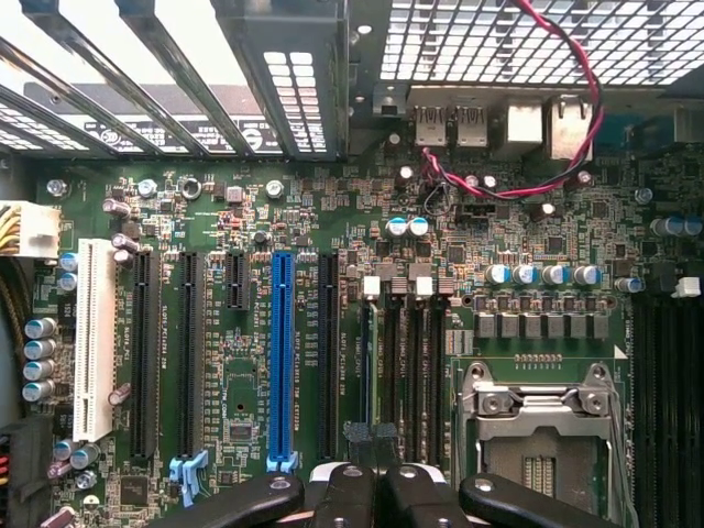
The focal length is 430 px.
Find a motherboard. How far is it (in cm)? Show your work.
Pixel: (255, 319)
Edge pixels: (36, 338), (632, 335)
Size in pixels = sqrt((632 - 36)**2 + (338 - 335)**2) = 596 px
Actual size ~ 26.9 cm
Depth = focal length * actual size / size in pixels = 430 * 26.9 / 596 = 19.4 cm
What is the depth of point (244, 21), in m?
0.092
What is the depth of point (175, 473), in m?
0.181
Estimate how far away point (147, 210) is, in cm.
19.8
